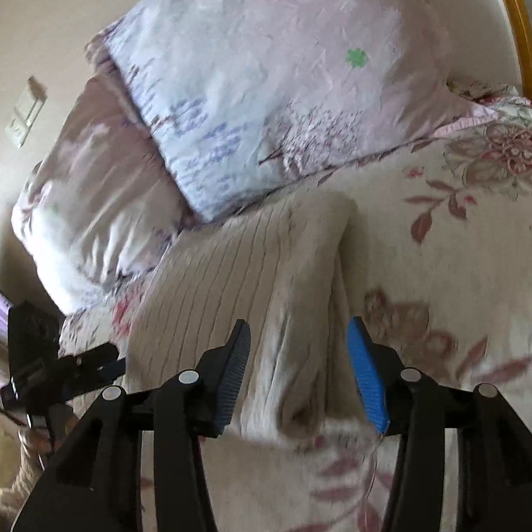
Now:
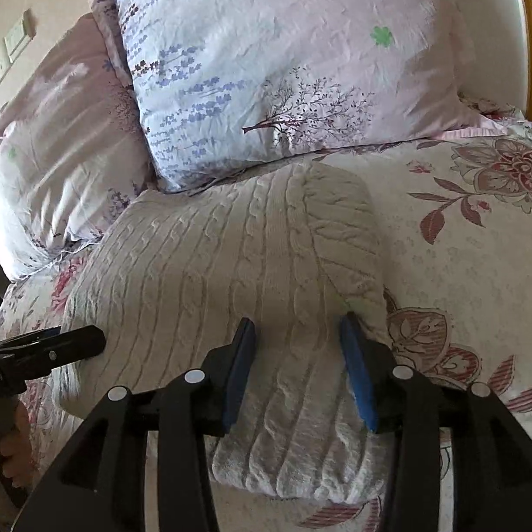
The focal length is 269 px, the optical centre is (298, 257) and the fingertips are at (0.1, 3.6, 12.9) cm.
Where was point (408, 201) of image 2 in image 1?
[401, 207]
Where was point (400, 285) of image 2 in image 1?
[391, 285]
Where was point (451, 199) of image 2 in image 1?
[440, 198]
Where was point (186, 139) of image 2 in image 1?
[211, 178]
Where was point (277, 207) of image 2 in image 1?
[272, 238]
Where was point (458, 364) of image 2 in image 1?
[436, 346]
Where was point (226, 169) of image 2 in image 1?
[250, 197]
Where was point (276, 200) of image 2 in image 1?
[271, 233]
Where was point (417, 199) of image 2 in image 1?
[409, 204]
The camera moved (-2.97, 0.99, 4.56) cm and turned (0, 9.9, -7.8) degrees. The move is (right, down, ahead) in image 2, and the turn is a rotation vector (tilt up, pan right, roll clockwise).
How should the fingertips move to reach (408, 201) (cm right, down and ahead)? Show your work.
Match in image 1: (401, 207)
Lens distortion: small
Without the rotation = (401, 207) rotated by (0, -9.9, 7.8) degrees = (356, 220)
Shift in x = 356 - 408 = -52 px
Pixels from centre = 356 - 298 = 58 px
Depth = (focal length * move right - pixels from centre * move ahead) / shift = (269 * (-2.97) - 58 * 4.56) / (-52) = (-798.93 - 264.48) / (-52) = -1063.41 / (-52) = 20.5 cm
Right of the camera ≈ 9.0 cm
Down from the camera ≈ -4.5 cm
From the fingertips = (right, down, depth) - fingertips = (9.0, -4.5, 20.5) - (0.1, 3.6, 12.9) = (8.9, -8.1, 7.6) cm
Between the fingers? no
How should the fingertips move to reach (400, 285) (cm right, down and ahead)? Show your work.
Match in image 1: (391, 285)
Lens distortion: small
Without the rotation = (391, 285) rotated by (0, -9.9, 7.8) degrees = (337, 293)
Shift in x = 337 - 400 = -63 px
Pixels from centre = 337 - 298 = 39 px
Depth = (focal length * move right - pixels from centre * move ahead) / shift = (269 * (-2.97) - 39 * 4.56) / (-63) = (-798.93 - 177.84) / (-63) = -976.77 / (-63) = 15.5 cm
Right of the camera ≈ 6.2 cm
Down from the camera ≈ 1.7 cm
From the fingertips = (right, down, depth) - fingertips = (6.2, 1.7, 15.5) - (0.1, 3.6, 12.9) = (6.1, -1.9, 2.6) cm
Between the fingers? no
